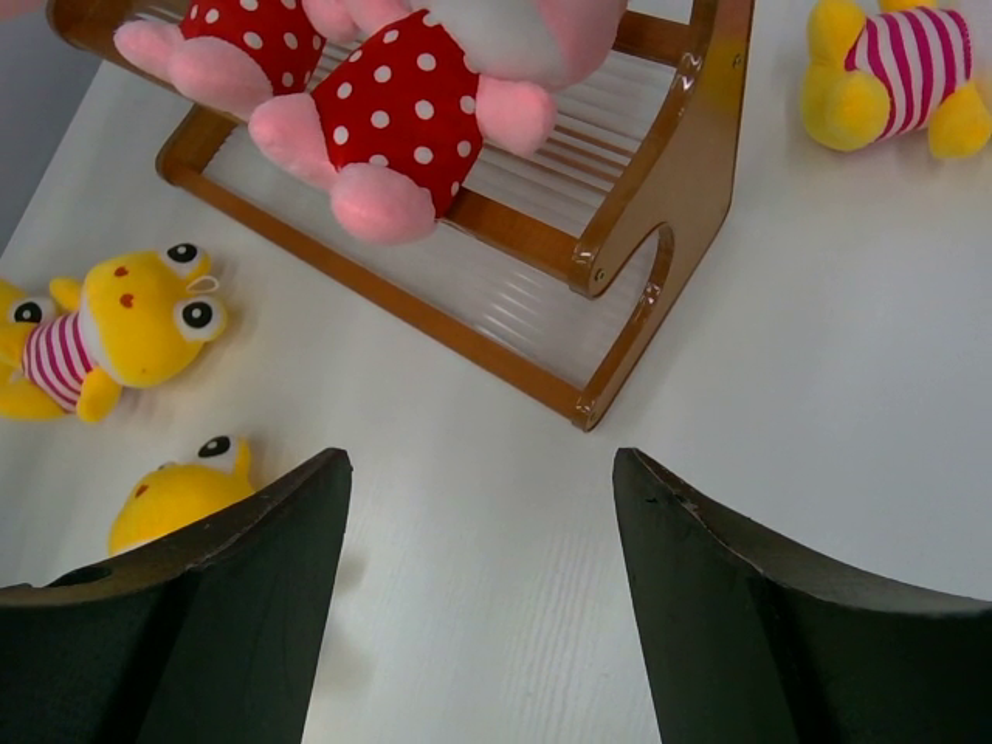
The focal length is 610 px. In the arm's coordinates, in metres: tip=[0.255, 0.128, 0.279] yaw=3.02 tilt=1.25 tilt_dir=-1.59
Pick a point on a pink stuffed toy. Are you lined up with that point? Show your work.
Pink stuffed toy: at (233, 55)
Going straight down, the gripper lands at: (606, 550)
Offset right in the image ≈ -0.146 m
Offset up in the image ≈ 0.224 m
Image right, in the arm's axes = (cos(yaw), sin(yaw)) = (cos(3.02), sin(3.02)) = (-0.993, 0.121)
Image up, in the arm's axes = (-sin(yaw), cos(yaw)) = (-0.121, -0.993)
Move = offset right × image right + offset up × image up = -0.146 × (-0.993, 0.121) + 0.224 × (-0.121, -0.993) = (0.118, -0.240) m
New position = tip + move = (0.255, 0.128) + (0.118, -0.240) = (0.373, -0.112) m
Length of the move = √(0.118² + (-0.240)²) = 0.267 m
Lined up (within 0.02 m)? 0.267 ≥ 0.02, so no
